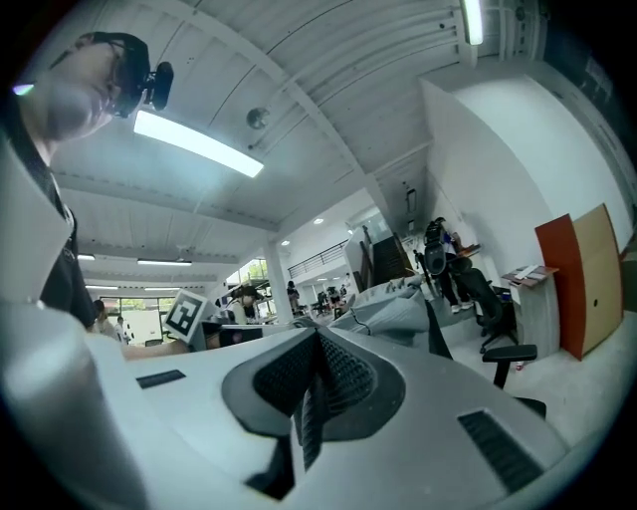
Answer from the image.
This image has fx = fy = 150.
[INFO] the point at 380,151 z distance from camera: 1.97 metres
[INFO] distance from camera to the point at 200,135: 0.83 metres
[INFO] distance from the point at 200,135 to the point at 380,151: 2.33 metres
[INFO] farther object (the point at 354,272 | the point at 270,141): The point at 354,272
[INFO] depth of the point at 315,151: 1.77 metres
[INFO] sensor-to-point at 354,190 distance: 2.39 metres
